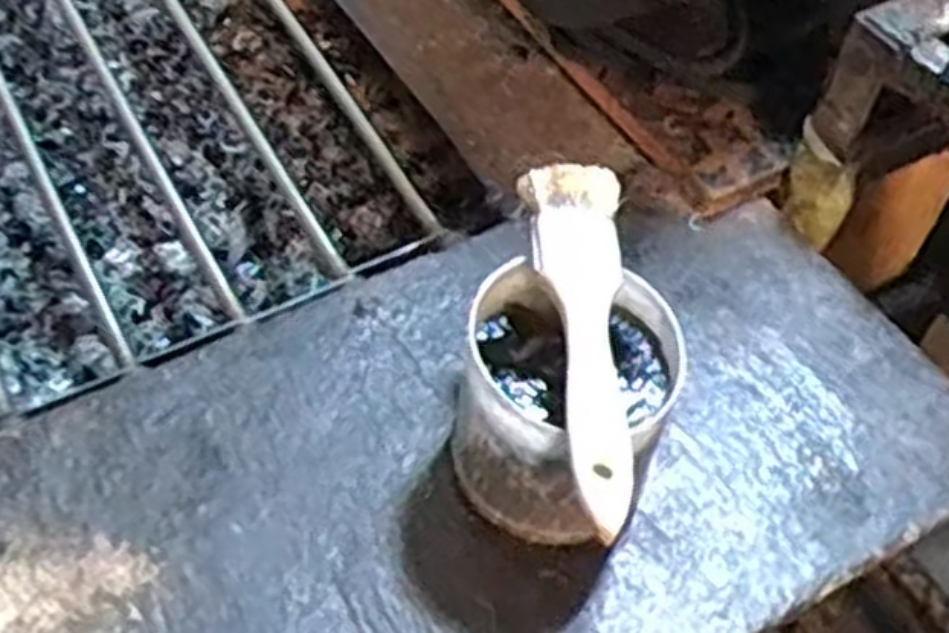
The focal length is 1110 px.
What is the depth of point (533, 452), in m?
0.428
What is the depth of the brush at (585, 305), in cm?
42.9
